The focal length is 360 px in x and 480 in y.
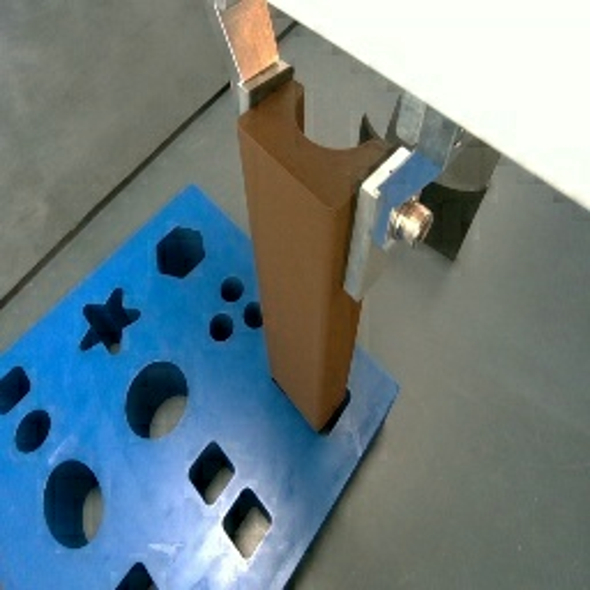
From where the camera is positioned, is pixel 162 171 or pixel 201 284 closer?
pixel 201 284

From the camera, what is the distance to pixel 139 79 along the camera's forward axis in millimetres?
405

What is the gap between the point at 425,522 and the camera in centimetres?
26.1

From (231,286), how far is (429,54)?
24.0 cm

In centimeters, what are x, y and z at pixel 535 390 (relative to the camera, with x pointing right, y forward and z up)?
(20.9, 30.1, -5.9)

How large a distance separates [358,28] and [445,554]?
10.51 inches

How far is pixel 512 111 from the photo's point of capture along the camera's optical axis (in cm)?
6.4

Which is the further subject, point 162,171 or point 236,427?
point 162,171

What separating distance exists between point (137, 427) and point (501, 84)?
26.5 cm

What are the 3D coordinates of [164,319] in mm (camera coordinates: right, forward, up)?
(-94, 275, -12)

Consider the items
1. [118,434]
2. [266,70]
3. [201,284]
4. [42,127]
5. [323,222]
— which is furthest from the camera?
[42,127]

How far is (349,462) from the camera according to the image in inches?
9.08

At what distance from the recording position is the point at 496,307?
33.5 cm

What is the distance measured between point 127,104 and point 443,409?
398mm

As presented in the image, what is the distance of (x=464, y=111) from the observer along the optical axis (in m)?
0.071

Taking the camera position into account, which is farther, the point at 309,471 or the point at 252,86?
the point at 309,471

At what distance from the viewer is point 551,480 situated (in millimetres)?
272

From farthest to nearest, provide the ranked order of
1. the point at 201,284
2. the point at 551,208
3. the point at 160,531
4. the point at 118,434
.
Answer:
the point at 551,208
the point at 201,284
the point at 118,434
the point at 160,531

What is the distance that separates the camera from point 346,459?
0.231m

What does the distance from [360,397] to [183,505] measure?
12.6 cm

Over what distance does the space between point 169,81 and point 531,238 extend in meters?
0.423

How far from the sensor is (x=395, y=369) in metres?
0.311

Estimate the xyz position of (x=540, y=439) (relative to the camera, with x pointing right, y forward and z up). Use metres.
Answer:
(0.201, 0.285, -0.085)
